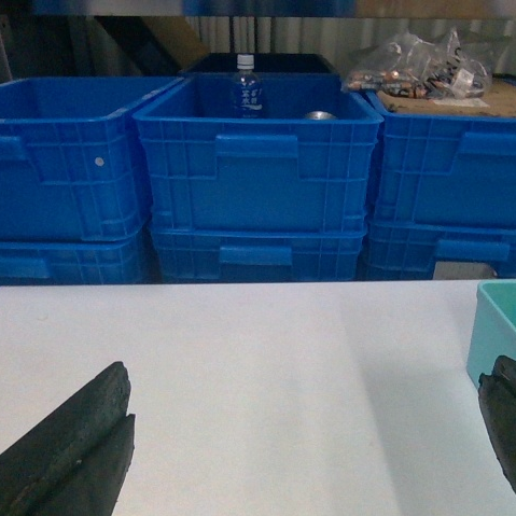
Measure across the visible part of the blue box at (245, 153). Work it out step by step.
Actual size ≈ 29.0 cm
Edge pixels: (147, 153), (371, 153)
Size in pixels = 371 - 147 = 224 px
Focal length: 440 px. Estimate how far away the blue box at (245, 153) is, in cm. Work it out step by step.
Distance from the camera = focal length · actual size / size in pixels = 440 · 29.0 / 224 = 57.0 cm
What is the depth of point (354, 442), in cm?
37.5
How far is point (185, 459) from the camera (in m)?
0.36
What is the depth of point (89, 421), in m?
0.08
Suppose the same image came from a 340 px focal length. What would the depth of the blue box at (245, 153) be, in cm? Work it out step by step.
Distance from the camera = focal length · actual size / size in pixels = 340 · 29.0 / 224 = 44.0 cm
